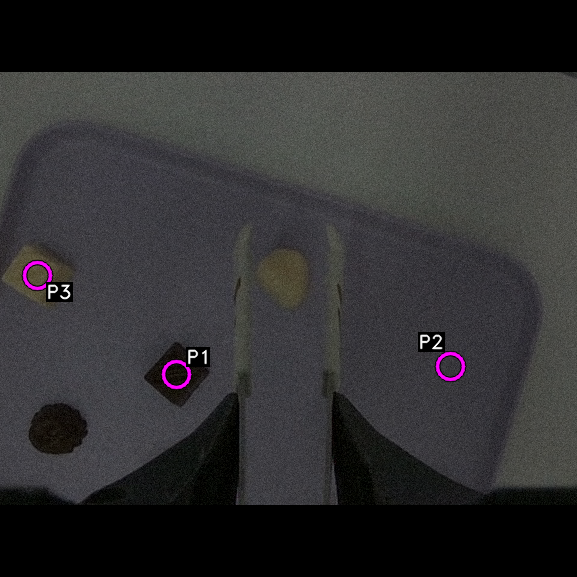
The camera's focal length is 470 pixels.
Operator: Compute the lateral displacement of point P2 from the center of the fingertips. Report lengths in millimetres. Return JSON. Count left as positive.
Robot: {"left_mm": -97}
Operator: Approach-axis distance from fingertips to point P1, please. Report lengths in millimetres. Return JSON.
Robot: {"result_mm": 71}
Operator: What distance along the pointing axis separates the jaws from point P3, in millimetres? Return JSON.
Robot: {"result_mm": 109}
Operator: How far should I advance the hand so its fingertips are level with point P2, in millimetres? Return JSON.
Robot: {"result_mm": 88}
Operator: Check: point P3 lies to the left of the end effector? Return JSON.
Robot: {"result": true}
